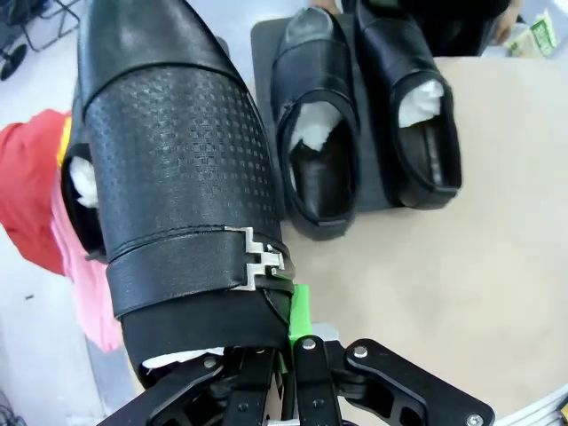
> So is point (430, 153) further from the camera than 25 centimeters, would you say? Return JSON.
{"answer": true}
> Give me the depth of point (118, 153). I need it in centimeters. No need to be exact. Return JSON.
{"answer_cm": 11}
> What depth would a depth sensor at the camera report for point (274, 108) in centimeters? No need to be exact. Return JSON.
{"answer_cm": 34}
